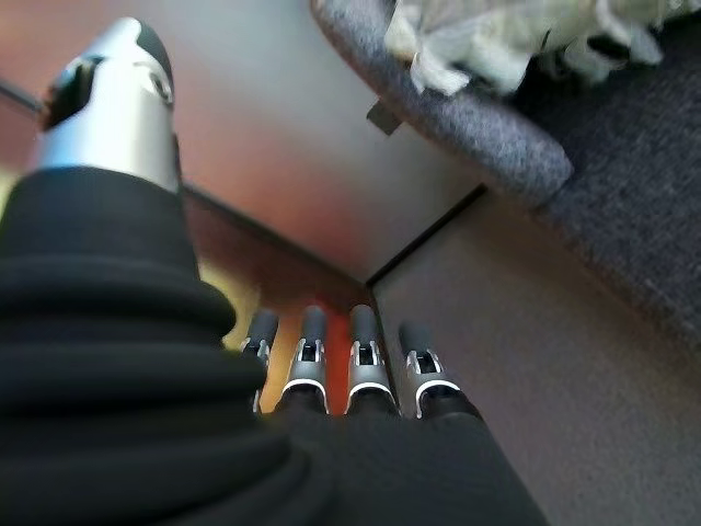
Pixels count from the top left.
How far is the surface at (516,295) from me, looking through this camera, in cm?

around 80.5 cm

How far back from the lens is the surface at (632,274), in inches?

around 11.9 in

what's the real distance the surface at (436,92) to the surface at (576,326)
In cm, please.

around 59.0 cm

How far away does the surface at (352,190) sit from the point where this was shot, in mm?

around 1020 mm

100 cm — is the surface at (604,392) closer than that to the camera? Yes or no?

yes

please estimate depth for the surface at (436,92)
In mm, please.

around 372 mm

